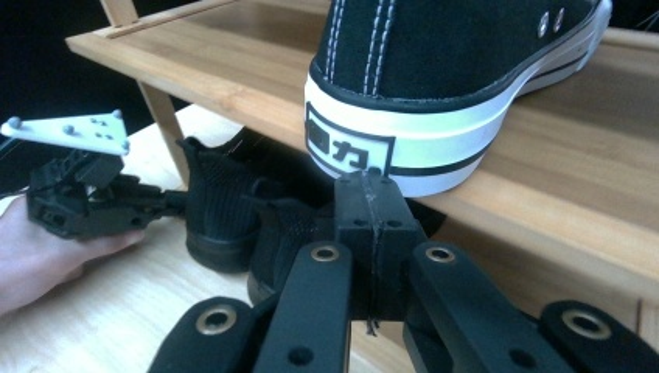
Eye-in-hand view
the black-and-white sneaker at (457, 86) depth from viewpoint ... 12.2 centimetres
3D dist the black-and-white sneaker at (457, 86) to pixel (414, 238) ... 7.0 centimetres
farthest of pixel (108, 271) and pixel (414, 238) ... pixel (108, 271)
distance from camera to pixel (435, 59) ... 11.8 centimetres
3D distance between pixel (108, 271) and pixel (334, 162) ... 31.0 centimetres
